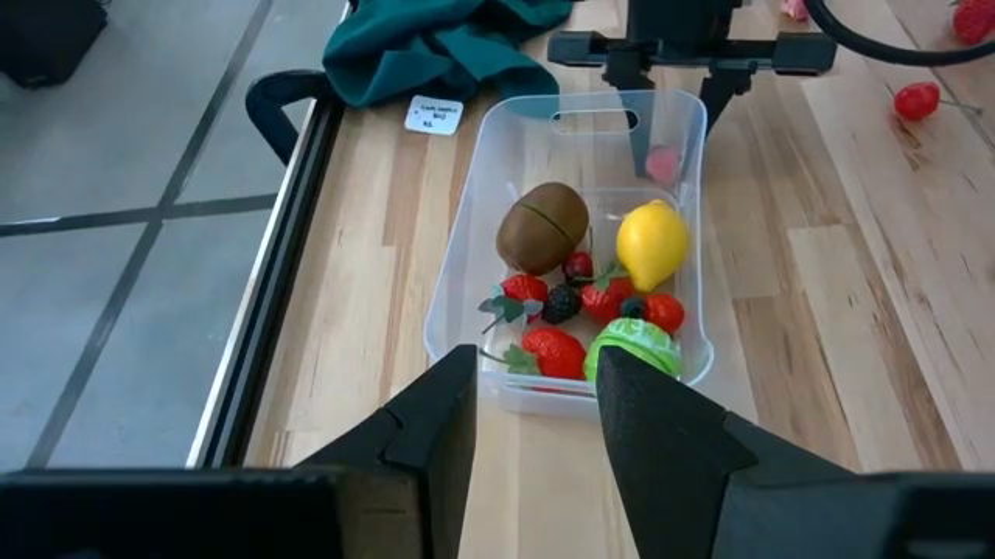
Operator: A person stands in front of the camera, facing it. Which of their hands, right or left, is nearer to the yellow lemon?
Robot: left
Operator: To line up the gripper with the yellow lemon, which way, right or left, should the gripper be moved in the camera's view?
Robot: right
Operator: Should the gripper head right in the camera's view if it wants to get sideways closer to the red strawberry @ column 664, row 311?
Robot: yes
